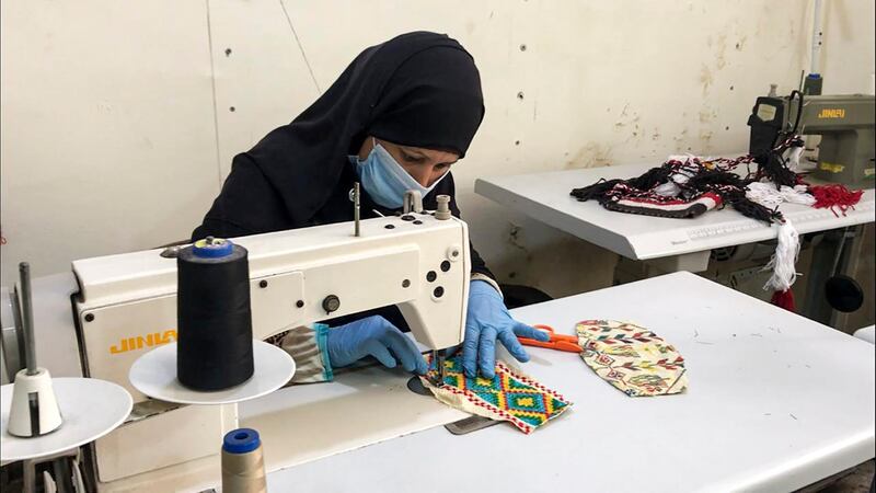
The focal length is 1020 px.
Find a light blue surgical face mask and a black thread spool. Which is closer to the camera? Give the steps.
Light blue surgical face mask: at (387, 178), depth ≈ 148.8 cm
Black thread spool: at (214, 316), depth ≈ 93.9 cm
Comparison: 93.9 < 148.8
Answer: black thread spool
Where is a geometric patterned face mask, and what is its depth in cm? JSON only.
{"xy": [497, 394], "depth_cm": 126.0}
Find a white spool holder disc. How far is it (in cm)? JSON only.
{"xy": [172, 390], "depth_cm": 94.1}
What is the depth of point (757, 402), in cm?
124.4
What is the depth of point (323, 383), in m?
1.297
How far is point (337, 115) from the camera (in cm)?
147.7
